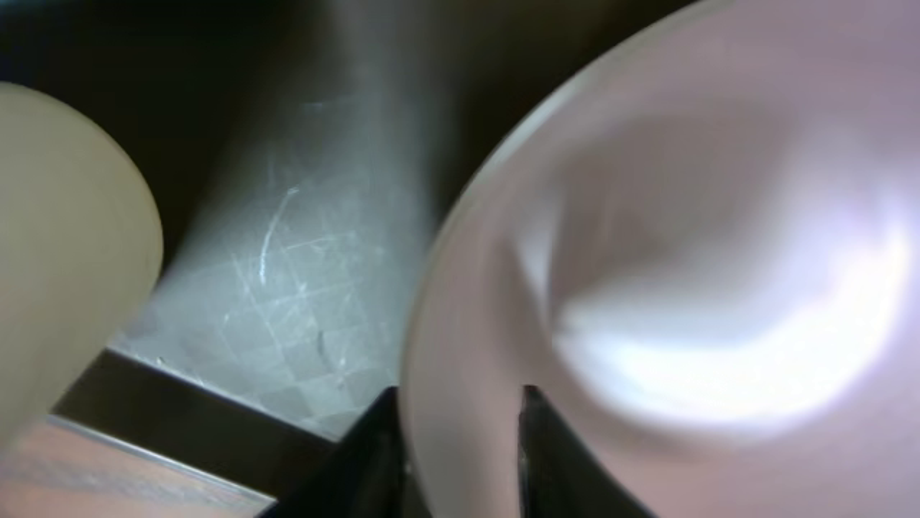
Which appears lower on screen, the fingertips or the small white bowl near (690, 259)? The fingertips
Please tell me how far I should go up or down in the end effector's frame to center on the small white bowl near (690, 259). Up: 2.8 cm
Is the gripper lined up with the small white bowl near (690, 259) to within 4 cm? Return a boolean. False
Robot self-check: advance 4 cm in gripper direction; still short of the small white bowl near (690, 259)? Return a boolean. False
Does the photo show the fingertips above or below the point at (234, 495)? Above
